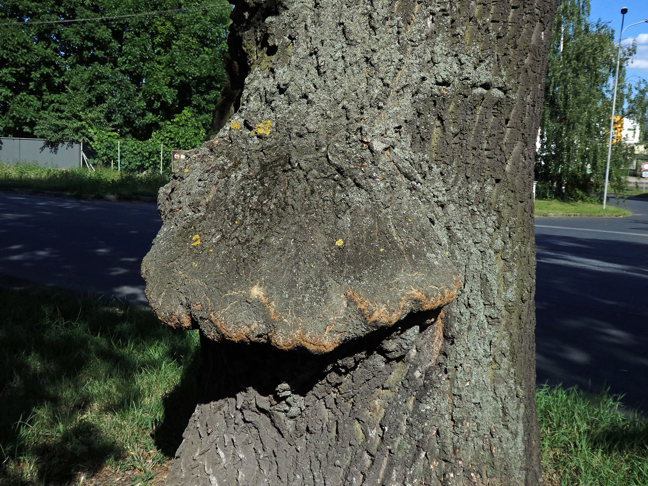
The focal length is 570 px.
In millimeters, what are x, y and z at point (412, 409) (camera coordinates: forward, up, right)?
(1851, -543, 290)

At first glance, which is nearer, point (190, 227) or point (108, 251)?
point (190, 227)

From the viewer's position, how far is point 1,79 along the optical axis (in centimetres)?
2619

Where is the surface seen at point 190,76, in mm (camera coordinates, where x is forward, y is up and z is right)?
(26453, 7743, -6207)

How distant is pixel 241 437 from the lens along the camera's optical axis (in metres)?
2.03

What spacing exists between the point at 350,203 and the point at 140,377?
228cm

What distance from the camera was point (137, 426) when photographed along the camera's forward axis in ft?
9.59

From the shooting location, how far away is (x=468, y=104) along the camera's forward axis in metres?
1.83

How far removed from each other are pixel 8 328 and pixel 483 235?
3630 mm

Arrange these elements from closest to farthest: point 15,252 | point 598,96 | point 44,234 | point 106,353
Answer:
point 106,353 → point 15,252 → point 44,234 → point 598,96

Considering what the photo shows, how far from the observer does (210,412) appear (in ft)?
6.98

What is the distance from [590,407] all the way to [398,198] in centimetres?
209

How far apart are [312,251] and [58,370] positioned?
2571 mm

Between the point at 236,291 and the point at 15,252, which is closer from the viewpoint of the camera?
the point at 236,291

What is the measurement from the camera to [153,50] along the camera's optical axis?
27656 millimetres

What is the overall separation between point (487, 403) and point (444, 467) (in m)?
0.26

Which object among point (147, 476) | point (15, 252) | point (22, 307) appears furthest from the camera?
point (15, 252)

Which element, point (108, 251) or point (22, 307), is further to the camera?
point (108, 251)

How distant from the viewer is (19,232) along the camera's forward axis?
947cm

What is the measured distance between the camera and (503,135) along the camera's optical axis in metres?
1.87

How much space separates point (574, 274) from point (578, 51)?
56.8ft

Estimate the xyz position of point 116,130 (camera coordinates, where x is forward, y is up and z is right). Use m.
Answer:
(27.16, 5.36, -9.94)

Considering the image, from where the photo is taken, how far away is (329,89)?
1804mm
